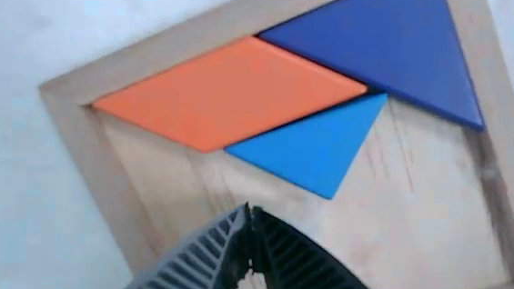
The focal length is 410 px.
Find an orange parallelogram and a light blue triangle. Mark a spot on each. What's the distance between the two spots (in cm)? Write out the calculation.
Orange parallelogram: at (227, 92), depth ≈ 11.1 cm
Light blue triangle: at (316, 147), depth ≈ 11.3 cm
Difference in the image plane ≈ 2.8 cm
Depth difference = 11.3 − 11.1 = 0.2 cm
Distance = √(difference in the image plane² + depth difference²) = √(2.8² + 0.2²) = 2.8 cm
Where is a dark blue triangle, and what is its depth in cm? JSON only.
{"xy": [392, 38], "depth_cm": 10.8}
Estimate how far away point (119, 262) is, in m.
0.130
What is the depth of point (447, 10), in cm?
10.7
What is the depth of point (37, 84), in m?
0.118
